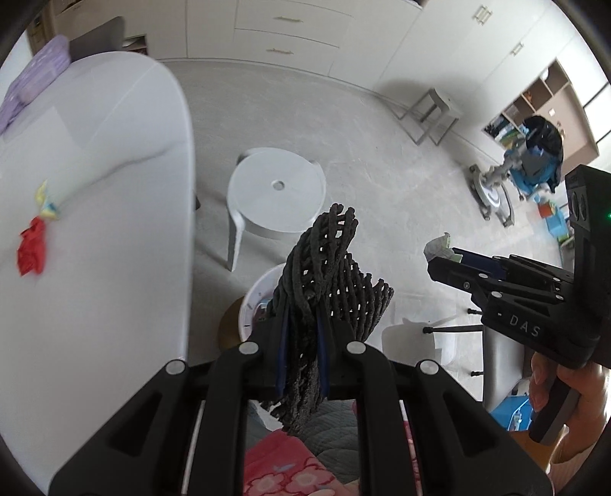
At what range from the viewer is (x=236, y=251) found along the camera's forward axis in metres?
0.77

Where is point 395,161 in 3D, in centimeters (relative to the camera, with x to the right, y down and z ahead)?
(63.1, -57.4, 140.0)

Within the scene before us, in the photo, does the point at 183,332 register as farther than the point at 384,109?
No

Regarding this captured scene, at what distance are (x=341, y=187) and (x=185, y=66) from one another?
5.402 feet

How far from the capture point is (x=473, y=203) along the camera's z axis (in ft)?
4.99

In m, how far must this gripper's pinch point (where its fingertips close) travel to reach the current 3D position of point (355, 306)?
0.03

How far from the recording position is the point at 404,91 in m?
1.50

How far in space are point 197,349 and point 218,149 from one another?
98.5 cm

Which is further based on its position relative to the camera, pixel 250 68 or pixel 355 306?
pixel 250 68

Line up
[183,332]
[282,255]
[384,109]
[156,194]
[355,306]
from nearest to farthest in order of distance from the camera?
[355,306], [183,332], [156,194], [282,255], [384,109]

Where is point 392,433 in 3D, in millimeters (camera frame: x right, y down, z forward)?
(23, 47, 42)

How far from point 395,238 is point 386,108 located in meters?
1.19

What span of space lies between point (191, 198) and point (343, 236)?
7.38 inches

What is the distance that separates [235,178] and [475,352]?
1687mm

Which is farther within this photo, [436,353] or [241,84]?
[241,84]

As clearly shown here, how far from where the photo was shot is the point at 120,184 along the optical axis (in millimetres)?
223

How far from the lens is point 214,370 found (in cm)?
6.5

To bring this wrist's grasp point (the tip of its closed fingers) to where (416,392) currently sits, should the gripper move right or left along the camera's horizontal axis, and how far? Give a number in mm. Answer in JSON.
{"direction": "right", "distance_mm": 38}

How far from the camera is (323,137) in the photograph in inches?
51.82

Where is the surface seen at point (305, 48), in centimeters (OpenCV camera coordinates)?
(3.3, -147.7, 127.1)

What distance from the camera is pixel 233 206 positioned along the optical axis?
585 millimetres

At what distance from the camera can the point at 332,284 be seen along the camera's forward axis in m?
0.13

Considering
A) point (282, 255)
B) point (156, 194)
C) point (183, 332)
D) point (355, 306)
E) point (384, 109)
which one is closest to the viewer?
point (355, 306)

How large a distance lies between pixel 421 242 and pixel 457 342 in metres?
0.67

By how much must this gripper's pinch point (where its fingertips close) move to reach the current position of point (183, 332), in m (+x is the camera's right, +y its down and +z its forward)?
(-0.115, 0.049, 0.069)

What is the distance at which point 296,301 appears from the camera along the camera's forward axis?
0.384 ft

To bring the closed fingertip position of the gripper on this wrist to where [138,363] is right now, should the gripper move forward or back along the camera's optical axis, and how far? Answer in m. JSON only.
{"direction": "forward", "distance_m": 0.044}
